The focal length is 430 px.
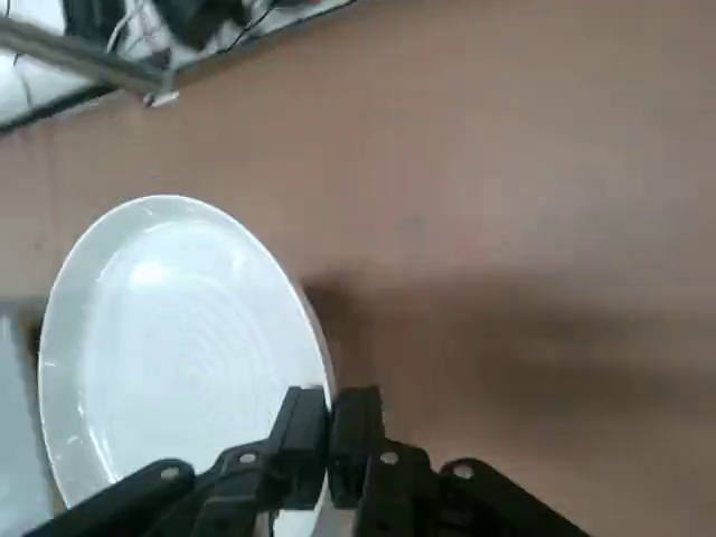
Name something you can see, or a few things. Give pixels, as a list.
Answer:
- round white-gray plate (169, 348)

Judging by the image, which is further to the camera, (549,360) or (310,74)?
(310,74)

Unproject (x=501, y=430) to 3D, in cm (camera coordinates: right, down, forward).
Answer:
(16.9, 18.9, 51.9)

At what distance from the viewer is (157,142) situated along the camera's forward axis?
80.5cm

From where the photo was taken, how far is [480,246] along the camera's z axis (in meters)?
0.518

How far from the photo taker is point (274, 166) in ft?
2.184

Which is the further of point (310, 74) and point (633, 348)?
point (310, 74)

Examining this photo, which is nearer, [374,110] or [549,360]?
[549,360]

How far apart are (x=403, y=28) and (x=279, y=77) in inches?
8.12

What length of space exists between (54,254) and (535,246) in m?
1.070

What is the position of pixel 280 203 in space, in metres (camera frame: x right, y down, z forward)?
(-0.125, -0.108, 0.665)

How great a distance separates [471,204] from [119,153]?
2.382 ft

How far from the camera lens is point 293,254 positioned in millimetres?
660

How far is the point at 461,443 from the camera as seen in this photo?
0.546 metres

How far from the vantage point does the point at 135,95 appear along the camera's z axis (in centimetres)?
82.6

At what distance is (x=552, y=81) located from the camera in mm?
467

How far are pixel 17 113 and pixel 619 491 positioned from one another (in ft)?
4.654

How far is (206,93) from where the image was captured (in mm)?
731
